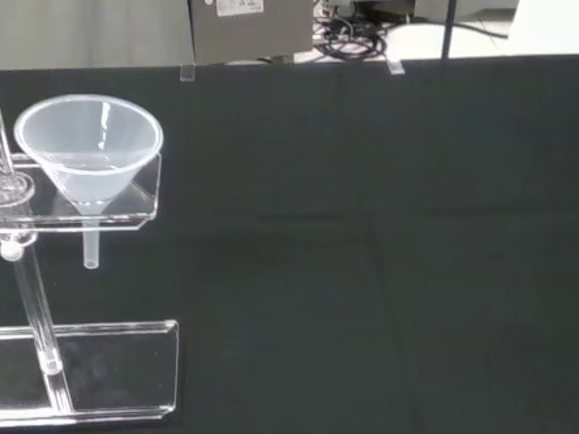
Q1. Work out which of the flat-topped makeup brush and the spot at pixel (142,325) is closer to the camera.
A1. I can't spot any flat-topped makeup brush.

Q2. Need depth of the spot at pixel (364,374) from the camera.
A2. ~0.638 m

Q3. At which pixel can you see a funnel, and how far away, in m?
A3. (90,151), 0.521 m

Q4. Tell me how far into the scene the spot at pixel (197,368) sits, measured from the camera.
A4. ~0.637 m

